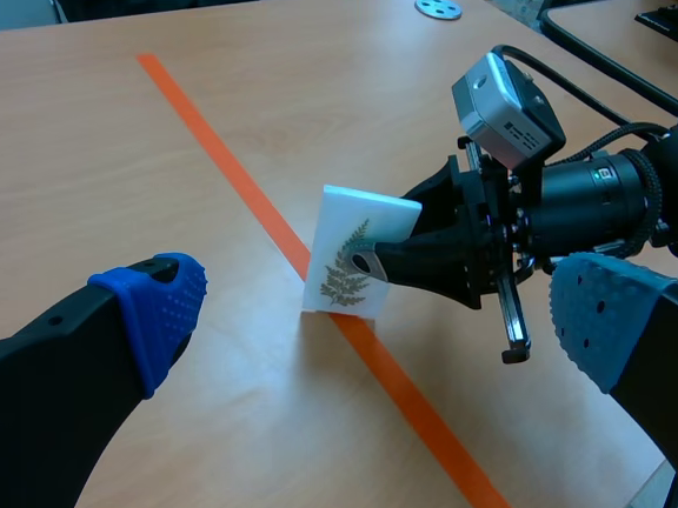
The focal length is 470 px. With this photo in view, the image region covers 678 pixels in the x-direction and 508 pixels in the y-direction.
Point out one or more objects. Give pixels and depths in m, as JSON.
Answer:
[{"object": "green fern-like compound leaf", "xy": [349, 238], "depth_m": 0.270}]

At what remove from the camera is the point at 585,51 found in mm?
698

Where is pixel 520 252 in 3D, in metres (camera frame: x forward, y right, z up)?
(0.230, 0.091, 0.001)

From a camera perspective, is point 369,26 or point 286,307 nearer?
point 286,307

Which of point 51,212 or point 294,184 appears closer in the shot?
point 51,212

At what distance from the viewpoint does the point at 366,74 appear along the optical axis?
530 millimetres

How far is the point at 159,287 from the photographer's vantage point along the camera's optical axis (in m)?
0.096

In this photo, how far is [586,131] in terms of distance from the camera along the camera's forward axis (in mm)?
532

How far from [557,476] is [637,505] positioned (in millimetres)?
58

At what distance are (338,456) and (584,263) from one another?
21.4 centimetres

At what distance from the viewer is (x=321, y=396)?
11.49 inches

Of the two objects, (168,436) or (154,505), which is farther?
(168,436)

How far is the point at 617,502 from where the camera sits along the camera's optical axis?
10.96 inches

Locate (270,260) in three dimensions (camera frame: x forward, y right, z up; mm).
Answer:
(351, -52, -5)

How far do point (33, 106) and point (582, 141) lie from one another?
56.0 cm

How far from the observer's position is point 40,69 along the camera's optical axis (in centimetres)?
44.7

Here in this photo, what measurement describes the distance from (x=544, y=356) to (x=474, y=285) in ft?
0.472

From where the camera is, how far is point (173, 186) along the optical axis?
0.381 m
